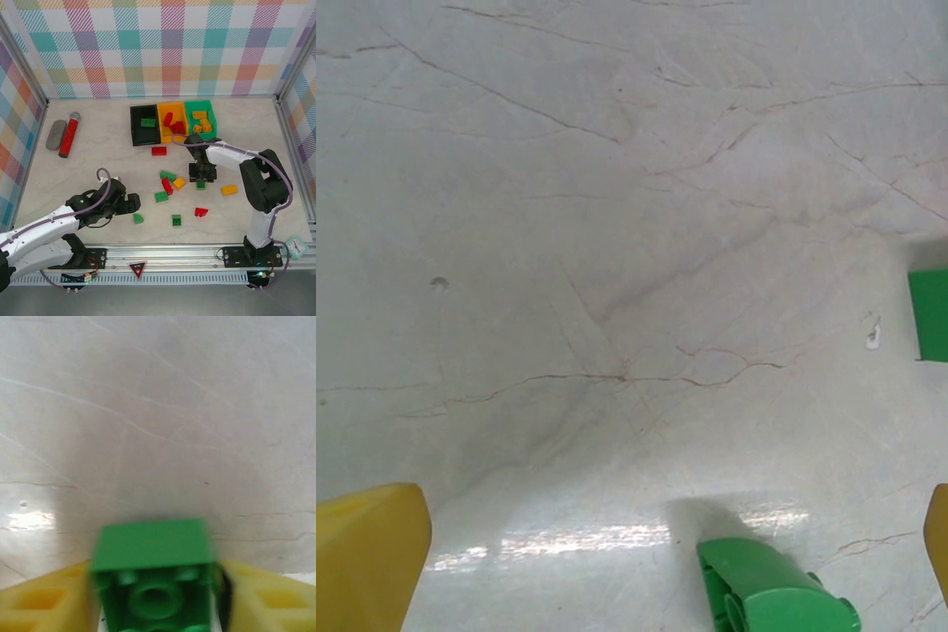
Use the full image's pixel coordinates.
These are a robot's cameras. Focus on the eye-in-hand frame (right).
**Question:** gripper to the green sloped lego at (773, 595): go left or go right?
A: left B: right
**Answer:** B

**Question:** how far ahead along the gripper direction is the green sloped lego at (773, 595)
A: 3.7 cm B: 1.7 cm
**Answer:** B

**Question:** As viewed from the wrist camera, by how much is the green sloped lego at (773, 595) above or below the gripper's line?
A: 4.7 cm down B: 4.7 cm up
**Answer:** A

